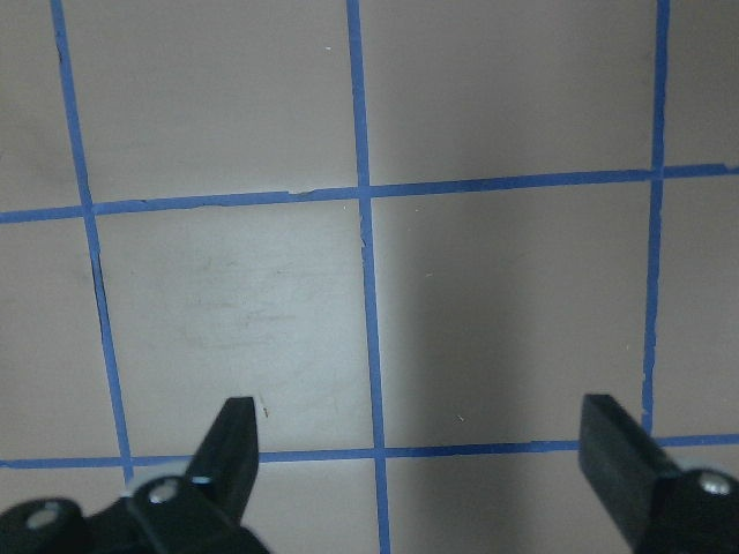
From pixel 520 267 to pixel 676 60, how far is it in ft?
0.660

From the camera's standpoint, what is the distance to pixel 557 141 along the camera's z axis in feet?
1.438

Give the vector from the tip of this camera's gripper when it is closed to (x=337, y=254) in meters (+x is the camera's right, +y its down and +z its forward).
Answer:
(-0.047, -0.056, 0.304)

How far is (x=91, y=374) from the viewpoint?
0.494 meters

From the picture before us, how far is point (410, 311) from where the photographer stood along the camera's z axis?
471 mm

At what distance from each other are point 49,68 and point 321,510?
45.6 centimetres

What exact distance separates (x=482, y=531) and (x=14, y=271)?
19.23 inches

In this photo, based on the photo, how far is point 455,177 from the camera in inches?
17.61

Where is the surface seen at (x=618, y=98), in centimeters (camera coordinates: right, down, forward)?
(19.1, -14.1, 43.0)

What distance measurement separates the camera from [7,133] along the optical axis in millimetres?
455

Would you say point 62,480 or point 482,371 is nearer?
point 482,371

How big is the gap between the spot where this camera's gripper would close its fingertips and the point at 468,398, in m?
0.339

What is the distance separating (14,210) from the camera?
18.42 inches

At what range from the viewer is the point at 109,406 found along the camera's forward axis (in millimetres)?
500

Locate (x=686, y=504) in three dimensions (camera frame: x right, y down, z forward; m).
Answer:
(0.053, 0.040, 0.093)

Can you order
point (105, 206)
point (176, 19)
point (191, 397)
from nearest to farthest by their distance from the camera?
point (176, 19)
point (105, 206)
point (191, 397)

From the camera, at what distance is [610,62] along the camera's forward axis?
42.5 centimetres

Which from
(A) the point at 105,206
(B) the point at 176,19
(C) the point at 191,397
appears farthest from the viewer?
(C) the point at 191,397

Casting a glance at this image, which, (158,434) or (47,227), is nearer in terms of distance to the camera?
(47,227)

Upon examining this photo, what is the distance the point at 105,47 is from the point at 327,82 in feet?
0.602

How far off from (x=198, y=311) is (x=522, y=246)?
0.288 m

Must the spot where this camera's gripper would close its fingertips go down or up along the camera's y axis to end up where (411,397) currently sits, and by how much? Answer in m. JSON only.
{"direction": "down", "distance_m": 0.072}

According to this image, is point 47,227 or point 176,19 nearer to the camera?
point 176,19

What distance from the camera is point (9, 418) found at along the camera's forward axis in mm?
506

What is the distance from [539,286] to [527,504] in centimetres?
20.8

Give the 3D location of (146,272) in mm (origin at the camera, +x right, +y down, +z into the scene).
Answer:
(-204, -2, 474)

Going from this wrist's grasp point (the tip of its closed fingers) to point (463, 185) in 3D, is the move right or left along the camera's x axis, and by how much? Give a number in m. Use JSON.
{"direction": "right", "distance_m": 0.059}
